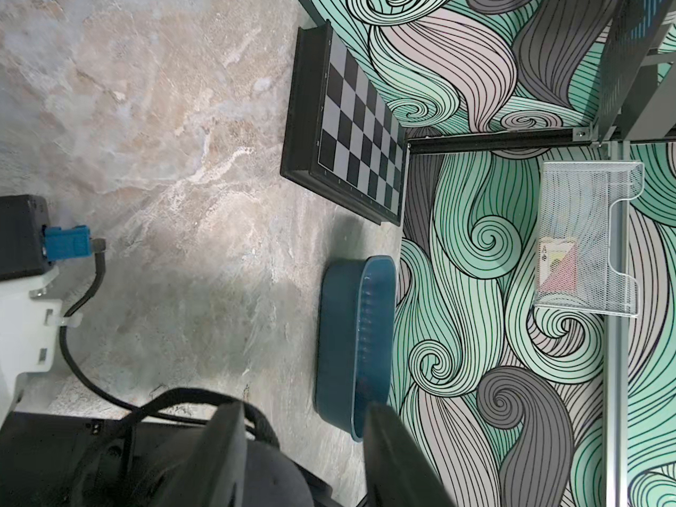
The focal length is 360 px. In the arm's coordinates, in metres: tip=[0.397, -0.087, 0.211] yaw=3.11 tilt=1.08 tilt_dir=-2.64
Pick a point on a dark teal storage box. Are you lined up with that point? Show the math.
Dark teal storage box: at (360, 284)
Where the gripper would land, going straight down: (1, 312)
Offset right in the picture: about 0.366 m
Offset up in the picture: about -0.038 m, after correcting for the viewing angle (in raw pixels, the point is above the landing spot)
Picture right, in the arm's axes = (cos(yaw), sin(yaw)) = (cos(3.11), sin(3.11)) = (-1.000, 0.032)
Picture up, in the arm's axes = (-sin(yaw), cos(yaw)) = (-0.032, -1.000)
Move = offset right * picture right + offset up * picture up = 0.366 * (-1.000, 0.032) + (-0.038) * (-0.032, -1.000) = (-0.365, 0.050) m
New position = tip + move = (0.397, -0.087) + (-0.365, 0.050) = (0.032, -0.037) m
Distance to move = sqrt((-0.365)^2 + 0.050^2) = 0.368 m
Lined up (within 0.02 m)? 0.368 >= 0.02, so no
